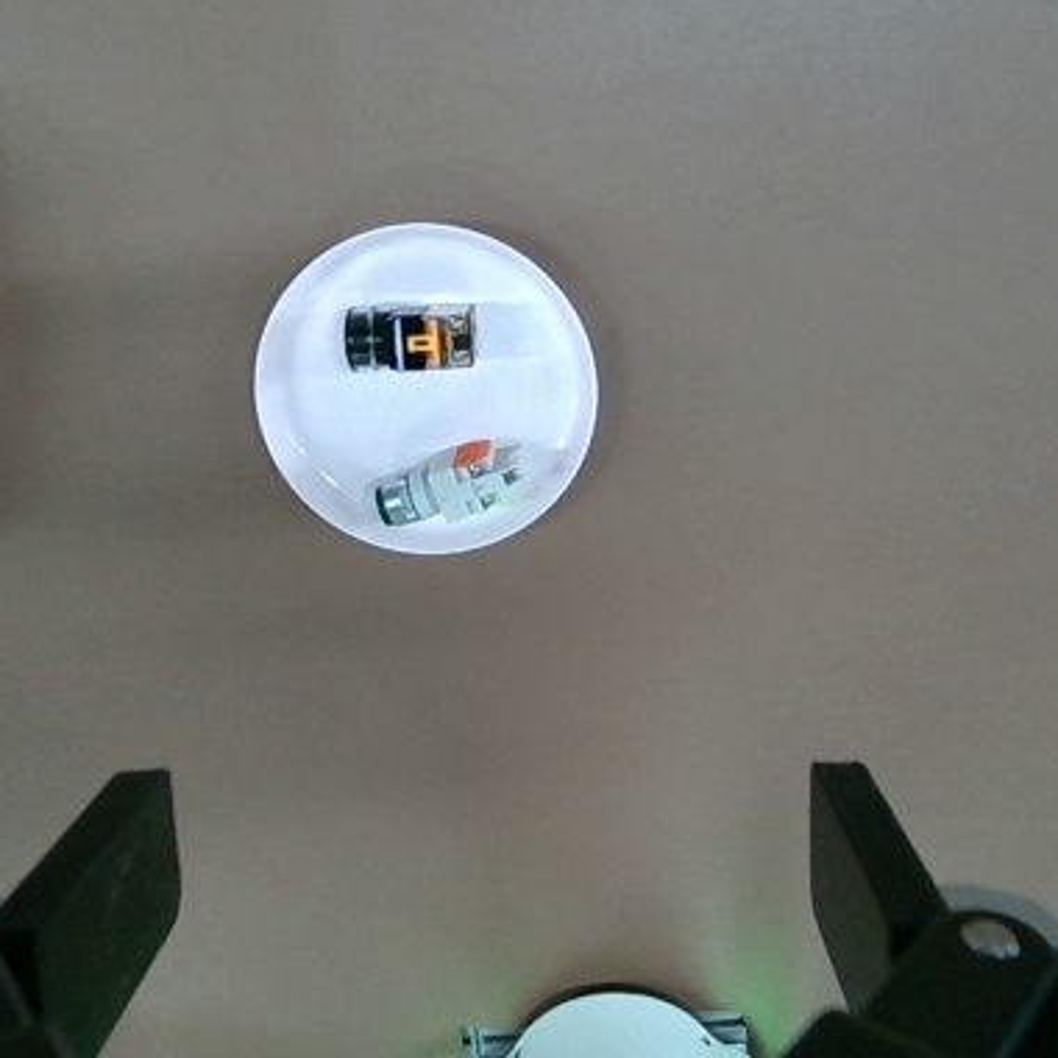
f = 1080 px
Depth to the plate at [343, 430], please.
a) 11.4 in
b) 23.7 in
b

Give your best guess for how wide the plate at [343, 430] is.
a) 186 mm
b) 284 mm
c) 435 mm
a

